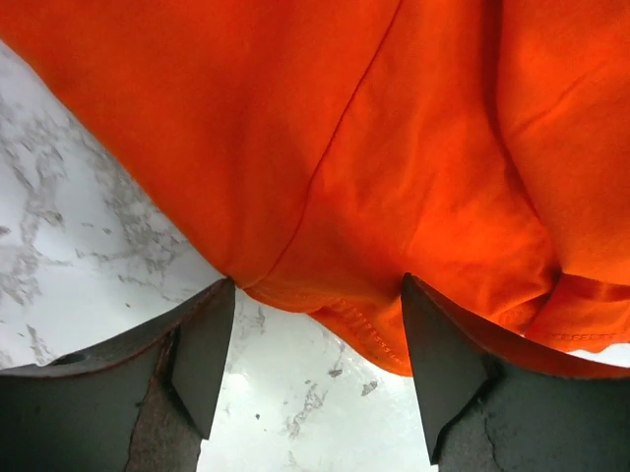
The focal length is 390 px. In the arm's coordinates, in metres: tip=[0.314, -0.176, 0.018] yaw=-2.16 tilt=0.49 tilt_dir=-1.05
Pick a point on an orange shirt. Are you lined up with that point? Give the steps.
Orange shirt: at (336, 147)
Going straight down, the gripper lands at: (316, 285)
Error right in the picture ~ 0.007 m
Error up in the picture ~ 0.053 m
Picture right, in the arm's axes = (cos(yaw), sin(yaw)) = (cos(-2.16), sin(-2.16)) = (-0.556, -0.831)
Picture up, in the arm's axes = (-sin(yaw), cos(yaw)) = (0.831, -0.556)
Move = error right * picture right + error up * picture up = 0.007 * (-0.556, -0.831) + 0.053 * (0.831, -0.556) = (0.040, -0.035) m
Goal = tip + move = (0.314, -0.176) + (0.040, -0.035) = (0.354, -0.211) m
Length of the move = sqrt(0.040**2 + (-0.035)**2) = 0.053 m
Lined up (within 0.02 m)? 0.053 >= 0.02, so no
